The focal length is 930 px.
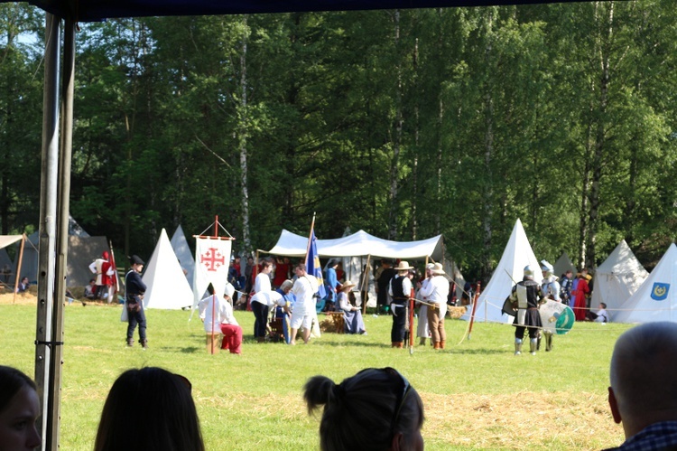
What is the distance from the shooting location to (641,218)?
109ft

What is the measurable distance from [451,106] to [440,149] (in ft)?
6.78

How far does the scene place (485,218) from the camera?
97.8 feet

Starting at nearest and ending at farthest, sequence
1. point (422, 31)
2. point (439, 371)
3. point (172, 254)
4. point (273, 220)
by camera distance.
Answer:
1. point (439, 371)
2. point (172, 254)
3. point (422, 31)
4. point (273, 220)

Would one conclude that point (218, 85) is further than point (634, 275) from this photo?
Yes

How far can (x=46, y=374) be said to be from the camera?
12.4 ft

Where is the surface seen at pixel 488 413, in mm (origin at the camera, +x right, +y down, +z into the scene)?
(1433, 1791, 8867)

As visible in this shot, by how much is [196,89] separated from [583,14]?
530 inches

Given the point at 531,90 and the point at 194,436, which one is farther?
the point at 531,90

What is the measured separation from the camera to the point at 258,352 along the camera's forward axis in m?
14.5

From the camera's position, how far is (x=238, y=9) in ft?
12.0

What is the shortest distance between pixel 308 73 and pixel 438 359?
77.0ft

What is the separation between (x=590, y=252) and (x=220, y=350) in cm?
1982

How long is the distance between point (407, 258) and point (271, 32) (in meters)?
12.8

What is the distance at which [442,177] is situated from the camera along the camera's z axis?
29.6 metres

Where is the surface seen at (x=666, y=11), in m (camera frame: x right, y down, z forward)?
(10.45, -6.82, 29.62)

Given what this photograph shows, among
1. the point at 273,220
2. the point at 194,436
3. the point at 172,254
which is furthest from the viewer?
the point at 273,220

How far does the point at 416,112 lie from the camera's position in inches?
1264

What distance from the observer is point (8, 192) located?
4081 centimetres

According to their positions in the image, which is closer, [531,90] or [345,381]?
[345,381]

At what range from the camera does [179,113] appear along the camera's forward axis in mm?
33594

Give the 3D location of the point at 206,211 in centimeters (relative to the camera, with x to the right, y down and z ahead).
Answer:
(-497, -51, 3494)

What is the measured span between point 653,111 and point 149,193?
2048cm
